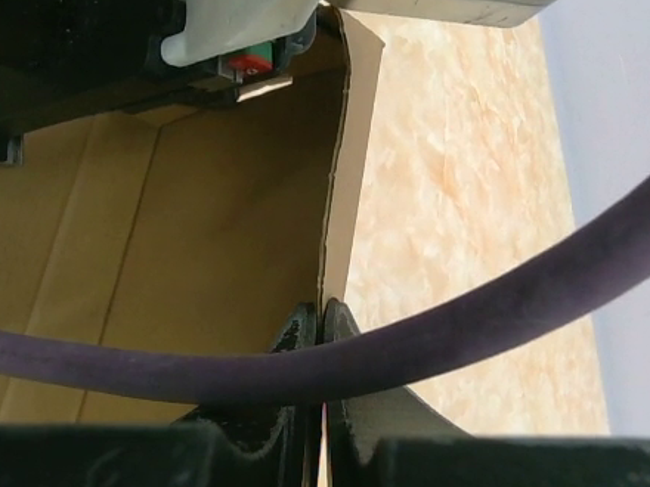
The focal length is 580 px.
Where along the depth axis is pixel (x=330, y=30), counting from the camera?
around 16.6 cm
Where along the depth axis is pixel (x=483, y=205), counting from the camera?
around 49.4 cm
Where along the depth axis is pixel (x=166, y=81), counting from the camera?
around 10.9 cm
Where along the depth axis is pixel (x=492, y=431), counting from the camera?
around 49.0 cm
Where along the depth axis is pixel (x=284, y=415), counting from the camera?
around 8.0 cm
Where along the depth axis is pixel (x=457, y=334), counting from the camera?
around 6.5 cm
